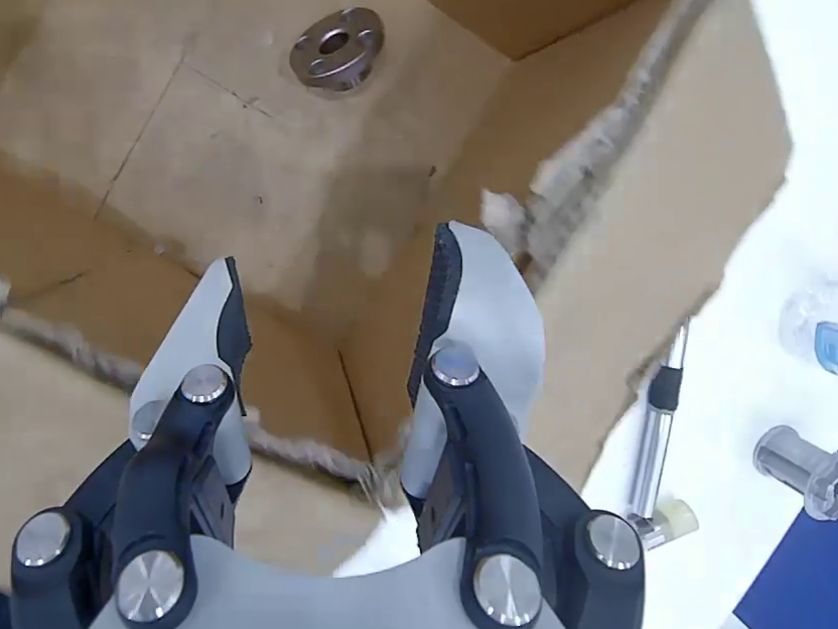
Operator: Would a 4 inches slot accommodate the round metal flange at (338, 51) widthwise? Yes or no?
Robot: Yes.
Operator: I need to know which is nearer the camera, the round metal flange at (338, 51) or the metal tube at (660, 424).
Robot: The closer one is the round metal flange.
